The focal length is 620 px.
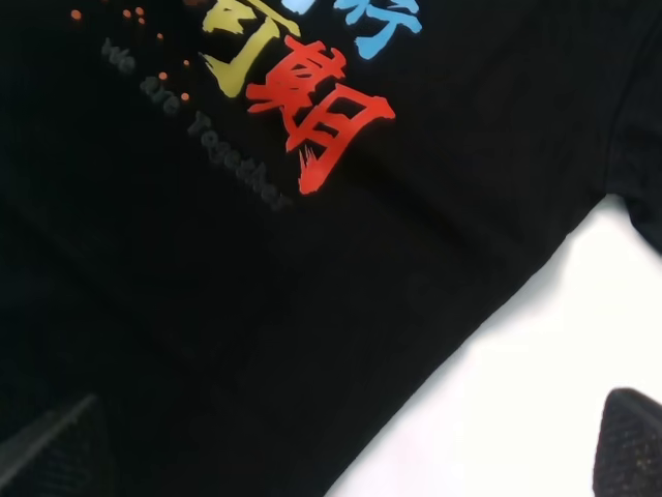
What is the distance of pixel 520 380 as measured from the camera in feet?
1.026

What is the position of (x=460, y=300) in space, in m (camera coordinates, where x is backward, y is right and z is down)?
(-0.314, 0.067, 0.024)

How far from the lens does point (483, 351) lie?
0.315 meters

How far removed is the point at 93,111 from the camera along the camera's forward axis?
33.3cm

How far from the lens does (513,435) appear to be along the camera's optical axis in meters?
0.311

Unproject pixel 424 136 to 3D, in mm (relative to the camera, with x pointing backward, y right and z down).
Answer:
(-320, 49, -60)

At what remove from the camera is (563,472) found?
30.9cm

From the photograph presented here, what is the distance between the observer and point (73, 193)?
331 mm

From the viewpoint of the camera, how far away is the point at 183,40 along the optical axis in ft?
1.089

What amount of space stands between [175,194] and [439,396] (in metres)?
0.171

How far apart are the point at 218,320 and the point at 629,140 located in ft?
0.743

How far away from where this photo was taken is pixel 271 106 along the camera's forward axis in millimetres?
326

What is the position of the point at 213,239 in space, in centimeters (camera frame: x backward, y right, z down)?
(-32.5, -6.0, -0.7)

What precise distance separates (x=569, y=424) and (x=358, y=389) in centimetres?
10.5

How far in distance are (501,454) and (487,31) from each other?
213 millimetres

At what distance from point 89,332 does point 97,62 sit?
14.3cm

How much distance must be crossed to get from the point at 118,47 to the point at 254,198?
10.9cm

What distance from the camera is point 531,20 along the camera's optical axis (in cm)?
32.2
